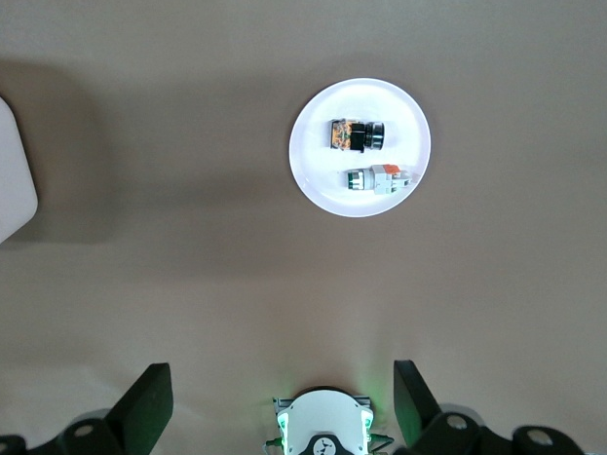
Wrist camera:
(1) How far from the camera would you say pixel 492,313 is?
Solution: 62.4 cm
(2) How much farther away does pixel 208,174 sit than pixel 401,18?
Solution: 9.0 cm
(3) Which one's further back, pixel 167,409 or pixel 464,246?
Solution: pixel 464,246
